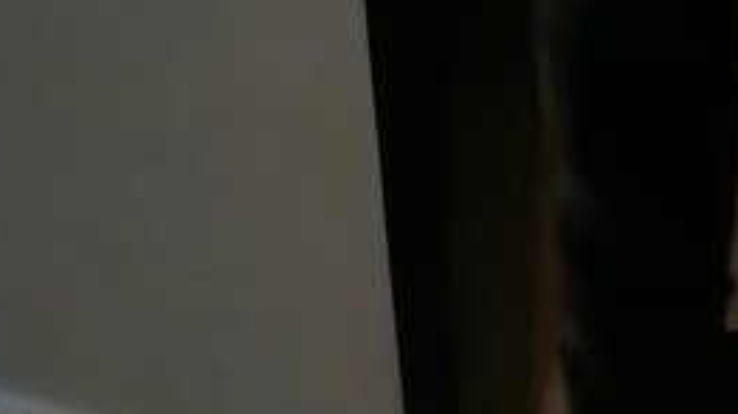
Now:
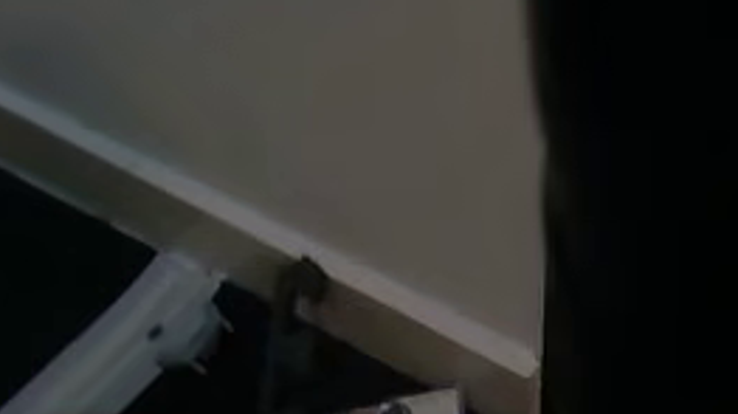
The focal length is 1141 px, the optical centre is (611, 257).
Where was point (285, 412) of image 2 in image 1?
out of view
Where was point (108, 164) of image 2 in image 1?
out of view
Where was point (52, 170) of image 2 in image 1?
out of view
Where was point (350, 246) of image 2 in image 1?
out of view
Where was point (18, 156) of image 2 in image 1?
out of view
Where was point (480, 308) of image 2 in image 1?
out of view
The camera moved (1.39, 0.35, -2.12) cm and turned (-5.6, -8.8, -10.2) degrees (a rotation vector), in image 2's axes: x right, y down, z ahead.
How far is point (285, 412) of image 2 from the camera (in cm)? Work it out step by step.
Match in image 1: out of view, so can't triangulate
Depth ≈ 77.0 cm
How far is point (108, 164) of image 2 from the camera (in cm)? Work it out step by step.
Match in image 1: out of view, so can't triangulate
Depth ≈ 84.5 cm
